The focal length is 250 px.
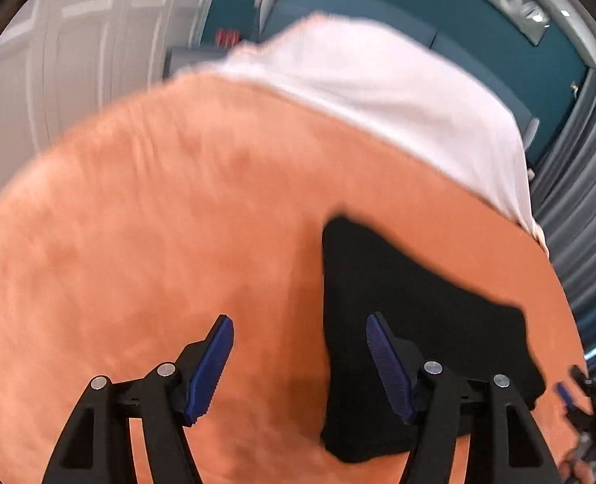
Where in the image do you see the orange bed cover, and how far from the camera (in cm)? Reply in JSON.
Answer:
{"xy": [158, 246], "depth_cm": 21.8}

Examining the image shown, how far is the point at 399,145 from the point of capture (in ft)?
2.409

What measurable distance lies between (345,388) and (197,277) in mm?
160

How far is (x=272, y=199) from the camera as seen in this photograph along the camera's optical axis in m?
0.320

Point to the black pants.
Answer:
[418,327]

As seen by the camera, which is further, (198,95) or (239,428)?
(198,95)

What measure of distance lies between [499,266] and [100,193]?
2.589 feet

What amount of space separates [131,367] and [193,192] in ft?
0.680

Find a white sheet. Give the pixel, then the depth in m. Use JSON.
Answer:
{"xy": [382, 84], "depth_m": 0.724}

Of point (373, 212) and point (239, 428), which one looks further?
point (373, 212)

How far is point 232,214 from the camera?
0.280m

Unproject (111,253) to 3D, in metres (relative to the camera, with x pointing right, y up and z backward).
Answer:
(-0.178, -0.007, -0.193)

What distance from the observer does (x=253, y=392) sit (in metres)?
0.165

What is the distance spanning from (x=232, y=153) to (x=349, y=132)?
0.384 m

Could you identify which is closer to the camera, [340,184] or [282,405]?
[282,405]

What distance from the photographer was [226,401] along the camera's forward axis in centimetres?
15.3

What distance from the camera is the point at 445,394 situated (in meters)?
0.057

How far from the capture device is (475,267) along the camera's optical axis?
0.414 metres

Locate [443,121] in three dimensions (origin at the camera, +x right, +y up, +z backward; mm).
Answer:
(513, 443, -716)

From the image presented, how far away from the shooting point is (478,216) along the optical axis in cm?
63.7
